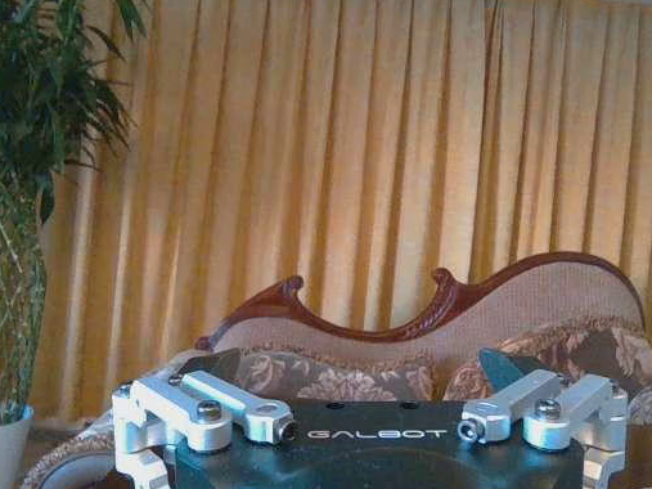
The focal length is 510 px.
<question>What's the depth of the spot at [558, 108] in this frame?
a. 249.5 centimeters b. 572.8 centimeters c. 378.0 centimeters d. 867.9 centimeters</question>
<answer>a</answer>
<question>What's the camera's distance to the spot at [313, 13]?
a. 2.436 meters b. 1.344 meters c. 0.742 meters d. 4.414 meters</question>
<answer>a</answer>
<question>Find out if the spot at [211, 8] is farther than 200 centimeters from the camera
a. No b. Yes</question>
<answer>b</answer>
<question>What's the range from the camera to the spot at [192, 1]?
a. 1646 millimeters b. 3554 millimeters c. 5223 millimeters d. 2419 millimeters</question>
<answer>d</answer>
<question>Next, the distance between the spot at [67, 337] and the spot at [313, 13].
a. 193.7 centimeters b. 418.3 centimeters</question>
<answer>a</answer>
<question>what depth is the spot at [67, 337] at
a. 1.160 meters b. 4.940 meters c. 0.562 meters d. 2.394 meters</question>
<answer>d</answer>
